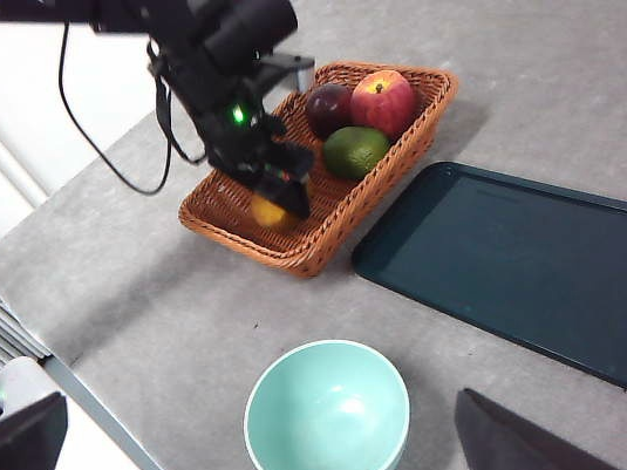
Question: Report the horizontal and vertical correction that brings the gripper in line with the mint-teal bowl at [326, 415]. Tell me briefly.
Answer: Translate 2.0 inches right and 7.2 inches down.

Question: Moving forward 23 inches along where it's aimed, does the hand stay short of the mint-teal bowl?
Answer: no

